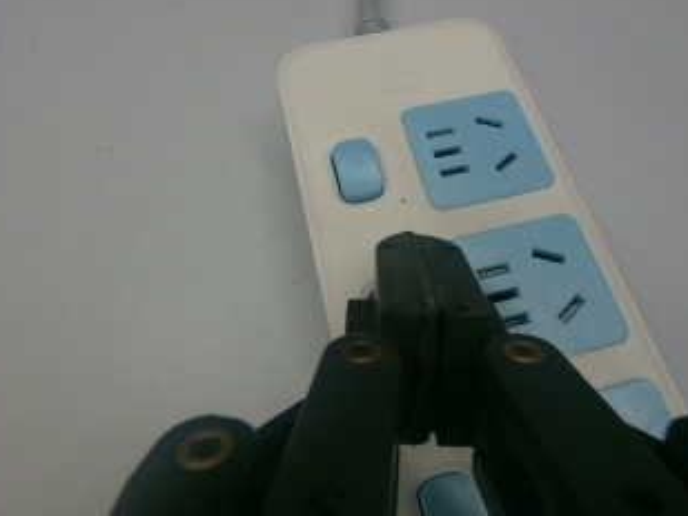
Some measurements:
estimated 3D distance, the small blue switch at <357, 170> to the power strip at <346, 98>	0.026 m
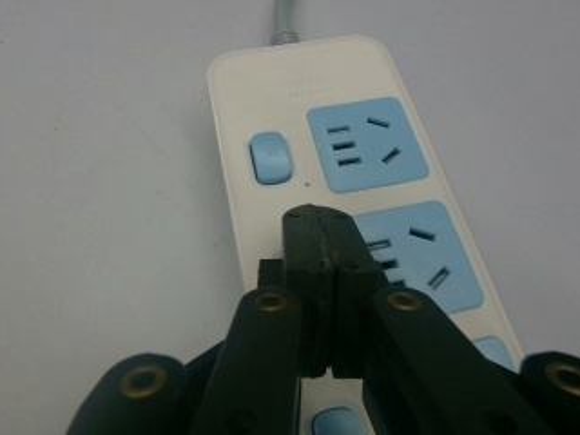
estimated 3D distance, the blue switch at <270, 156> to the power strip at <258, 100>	0.025 m
